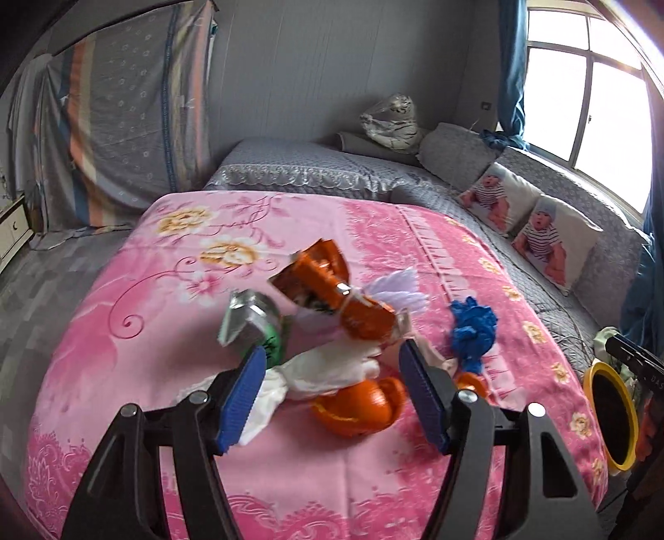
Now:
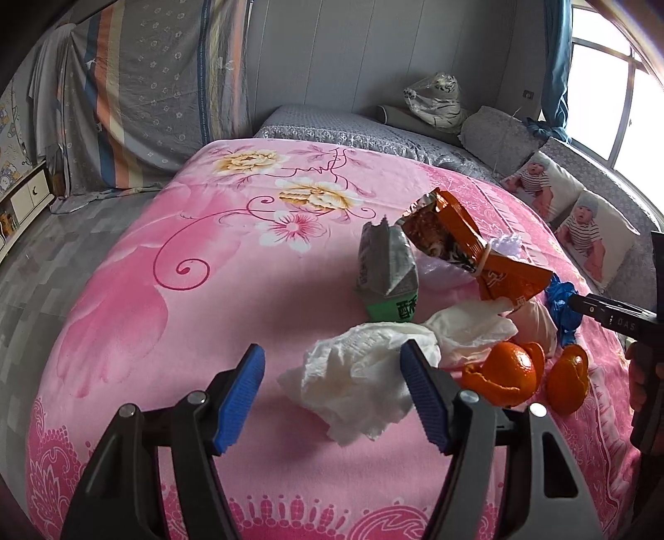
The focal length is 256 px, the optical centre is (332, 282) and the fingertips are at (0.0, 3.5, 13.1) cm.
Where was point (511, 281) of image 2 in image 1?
[367, 324]
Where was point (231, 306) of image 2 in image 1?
[155, 351]
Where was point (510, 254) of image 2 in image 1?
[396, 291]
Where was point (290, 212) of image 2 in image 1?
[205, 271]
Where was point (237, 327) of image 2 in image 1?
[157, 365]
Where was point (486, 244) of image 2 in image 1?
[348, 292]
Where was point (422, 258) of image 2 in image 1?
[294, 307]
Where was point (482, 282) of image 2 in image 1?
[346, 325]
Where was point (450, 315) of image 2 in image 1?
[306, 359]
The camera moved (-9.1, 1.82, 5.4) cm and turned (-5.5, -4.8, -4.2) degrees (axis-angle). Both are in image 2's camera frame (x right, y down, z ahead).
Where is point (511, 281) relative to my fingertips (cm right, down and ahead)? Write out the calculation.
In image 1: (367, 324)
Lens distortion: too large to triangulate
Depth ≈ 16.1 cm
Right of the camera ≈ 13.7 cm
Down from the camera ≈ -0.1 cm
From the fingertips = (right, down, depth) - fingertips = (13.7, -0.1, 16.1) - (0.0, 3.5, 13.1) = (13.7, -3.6, 3.0) cm
Between the fingers? no
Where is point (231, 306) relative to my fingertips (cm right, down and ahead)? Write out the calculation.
In image 1: (155, 351)
Lens distortion: too large to triangulate
Depth ≈ 16.6 cm
Right of the camera ≈ -6.9 cm
Down from the camera ≈ 1.7 cm
From the fingertips = (right, down, depth) - fingertips = (-6.9, 1.7, 16.6) - (0.0, 3.5, 13.1) = (-6.9, -1.8, 3.5) cm
Between the fingers? no
